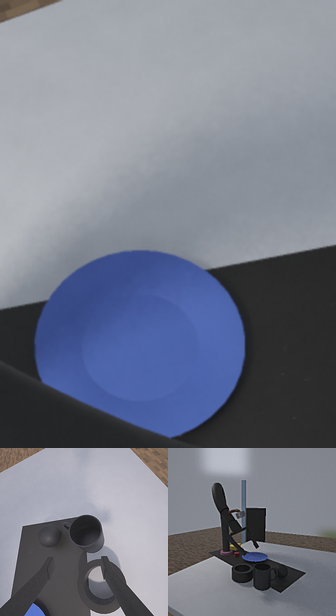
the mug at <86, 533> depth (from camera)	316 mm.
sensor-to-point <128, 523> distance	301 mm.
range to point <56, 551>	325 mm.
